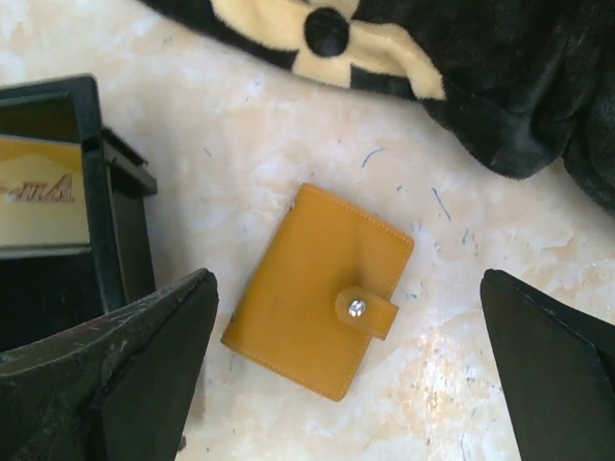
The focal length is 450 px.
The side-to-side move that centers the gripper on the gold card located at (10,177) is 0.167 meters to the left.
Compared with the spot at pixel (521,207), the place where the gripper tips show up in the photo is lower.
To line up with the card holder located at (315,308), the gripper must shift left.
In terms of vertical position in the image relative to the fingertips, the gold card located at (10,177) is further up.
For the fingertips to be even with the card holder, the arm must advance 0.042 meters.
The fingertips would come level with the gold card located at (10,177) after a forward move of 0.072 meters.
